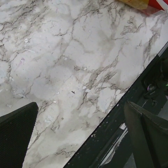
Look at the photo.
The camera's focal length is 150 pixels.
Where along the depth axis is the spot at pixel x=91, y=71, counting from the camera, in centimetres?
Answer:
31.7 centimetres
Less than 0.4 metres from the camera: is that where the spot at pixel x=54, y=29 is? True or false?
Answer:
True
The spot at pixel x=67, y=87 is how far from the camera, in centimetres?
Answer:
28.9 centimetres
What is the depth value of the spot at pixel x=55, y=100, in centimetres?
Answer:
27.7 centimetres
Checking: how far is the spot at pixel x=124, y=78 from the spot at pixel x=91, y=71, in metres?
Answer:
0.095 metres
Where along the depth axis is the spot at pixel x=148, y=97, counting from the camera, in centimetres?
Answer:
39.5 centimetres
